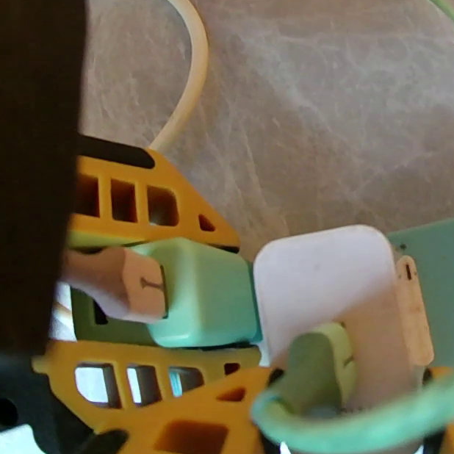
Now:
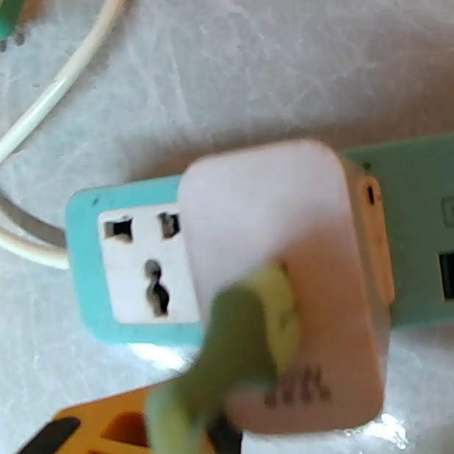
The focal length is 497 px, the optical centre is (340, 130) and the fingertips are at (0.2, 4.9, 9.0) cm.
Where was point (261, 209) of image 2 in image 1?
[325, 281]
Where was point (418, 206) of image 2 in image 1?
[449, 277]
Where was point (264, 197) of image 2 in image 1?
[329, 272]
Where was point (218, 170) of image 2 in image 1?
[290, 248]
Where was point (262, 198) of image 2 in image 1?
[327, 273]
